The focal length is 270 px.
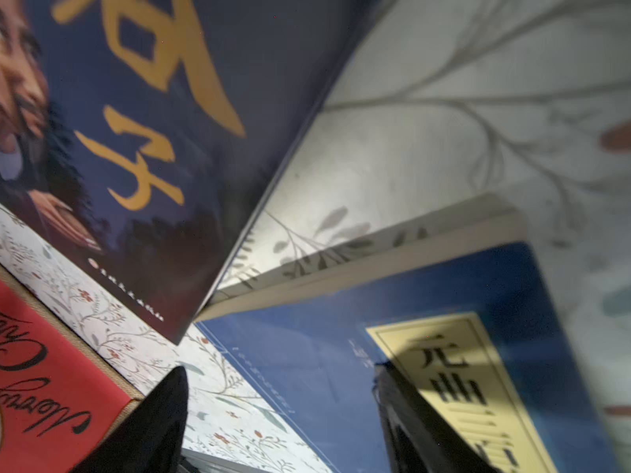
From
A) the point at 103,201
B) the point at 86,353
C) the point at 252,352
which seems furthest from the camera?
the point at 86,353

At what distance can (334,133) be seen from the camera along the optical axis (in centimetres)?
6.5

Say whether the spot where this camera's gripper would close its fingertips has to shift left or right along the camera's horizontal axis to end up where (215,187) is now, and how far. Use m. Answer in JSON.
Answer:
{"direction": "left", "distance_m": 0.023}

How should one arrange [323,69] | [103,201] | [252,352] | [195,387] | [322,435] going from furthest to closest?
[195,387]
[322,435]
[252,352]
[103,201]
[323,69]

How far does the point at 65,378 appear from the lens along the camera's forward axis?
24.2cm

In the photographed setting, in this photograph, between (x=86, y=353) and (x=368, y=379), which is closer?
(x=368, y=379)

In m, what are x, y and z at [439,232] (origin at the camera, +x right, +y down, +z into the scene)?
(0.032, -0.001, 0.072)

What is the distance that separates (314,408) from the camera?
13.9 centimetres

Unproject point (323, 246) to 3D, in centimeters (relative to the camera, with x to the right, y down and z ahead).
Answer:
(0.2, 0.3, 8.7)

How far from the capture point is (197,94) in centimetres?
6.6

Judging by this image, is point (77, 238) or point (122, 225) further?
point (77, 238)

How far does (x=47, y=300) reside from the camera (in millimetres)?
221

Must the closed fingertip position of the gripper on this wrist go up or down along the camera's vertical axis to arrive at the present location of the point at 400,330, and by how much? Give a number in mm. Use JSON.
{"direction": "up", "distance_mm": 22}

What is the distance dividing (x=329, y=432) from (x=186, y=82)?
0.167 m

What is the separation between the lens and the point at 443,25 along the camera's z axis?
50 millimetres

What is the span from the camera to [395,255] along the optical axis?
0.255ft

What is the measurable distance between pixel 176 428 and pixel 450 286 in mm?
91

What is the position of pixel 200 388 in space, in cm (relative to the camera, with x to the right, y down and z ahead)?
(-9.3, 11.4, 20.6)

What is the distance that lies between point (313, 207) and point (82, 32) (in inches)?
3.10

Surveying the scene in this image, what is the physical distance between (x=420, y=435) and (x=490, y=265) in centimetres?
4.4

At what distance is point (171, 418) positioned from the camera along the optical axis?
0.077m

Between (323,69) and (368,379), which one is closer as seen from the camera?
(323,69)

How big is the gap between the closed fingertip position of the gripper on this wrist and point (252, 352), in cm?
3.9

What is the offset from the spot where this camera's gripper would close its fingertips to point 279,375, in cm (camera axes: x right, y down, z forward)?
(-0.9, 1.5, 3.6)

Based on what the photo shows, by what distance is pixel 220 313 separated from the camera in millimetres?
119

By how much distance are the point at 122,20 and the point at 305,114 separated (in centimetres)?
5.1

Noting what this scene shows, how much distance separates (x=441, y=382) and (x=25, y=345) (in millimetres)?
346
